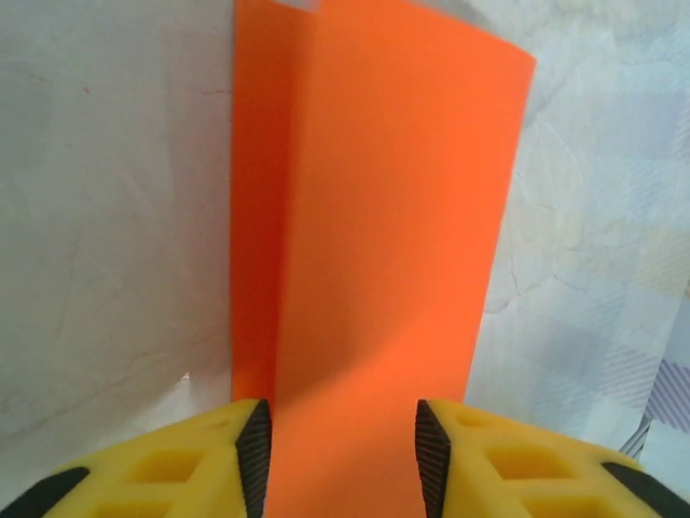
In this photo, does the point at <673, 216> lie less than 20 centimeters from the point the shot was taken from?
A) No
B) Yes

A)

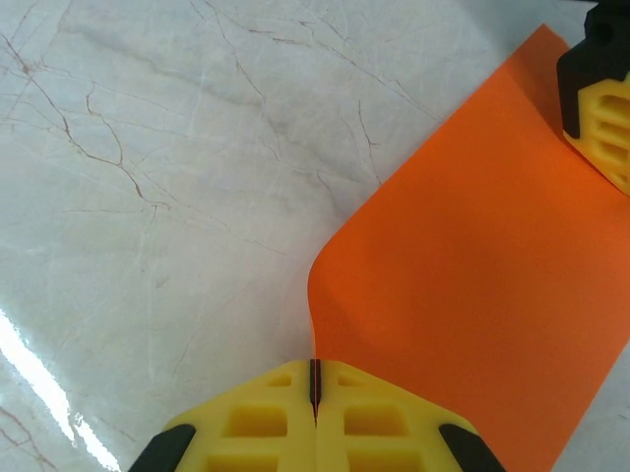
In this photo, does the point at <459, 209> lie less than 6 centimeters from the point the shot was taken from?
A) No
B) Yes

A)

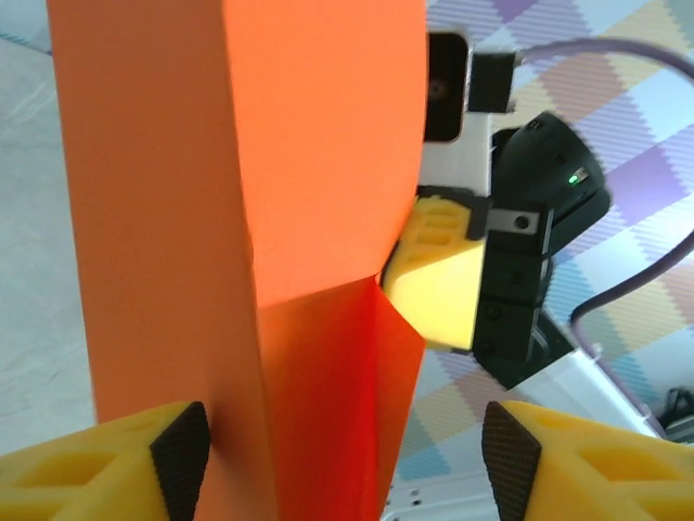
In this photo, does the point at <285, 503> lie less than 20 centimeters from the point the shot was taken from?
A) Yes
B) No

A)

